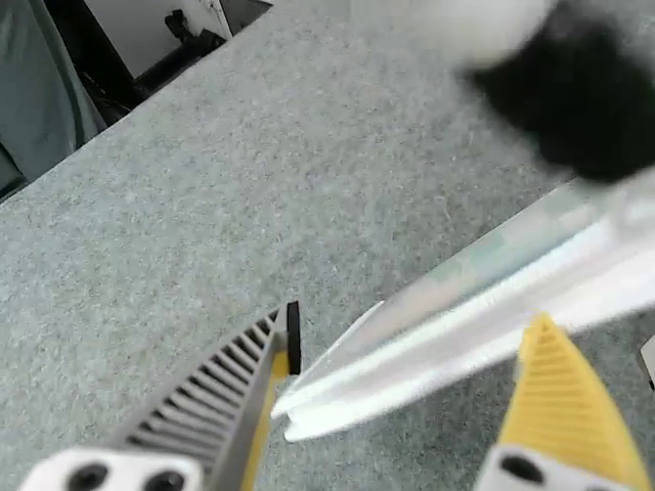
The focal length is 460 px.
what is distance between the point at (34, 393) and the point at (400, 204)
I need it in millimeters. 312 mm.
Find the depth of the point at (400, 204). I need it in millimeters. 361 mm.
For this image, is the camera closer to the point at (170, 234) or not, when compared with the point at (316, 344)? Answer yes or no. No.
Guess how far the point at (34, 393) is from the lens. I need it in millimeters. 350 mm.
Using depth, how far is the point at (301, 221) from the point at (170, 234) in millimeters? 117 mm.
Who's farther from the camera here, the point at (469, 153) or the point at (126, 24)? The point at (126, 24).
